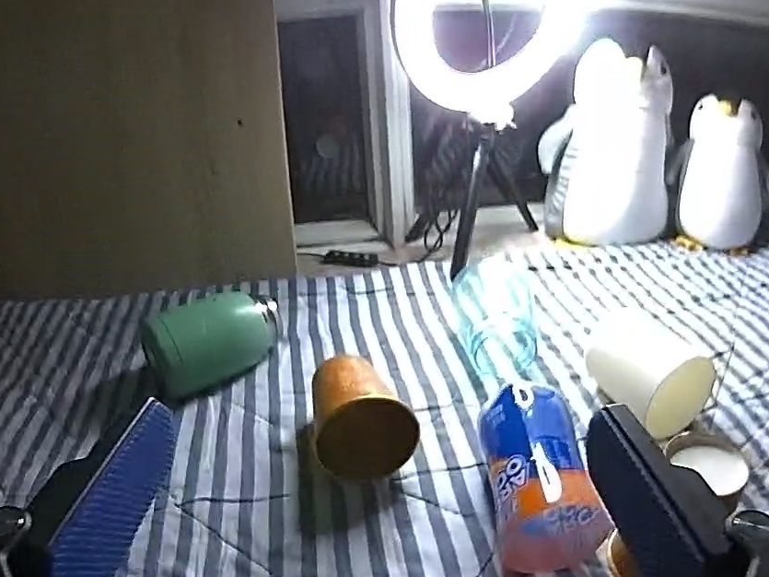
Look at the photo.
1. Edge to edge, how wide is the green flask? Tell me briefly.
About 78 millimeters across.
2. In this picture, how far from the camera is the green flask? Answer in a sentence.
That's 473 millimeters.
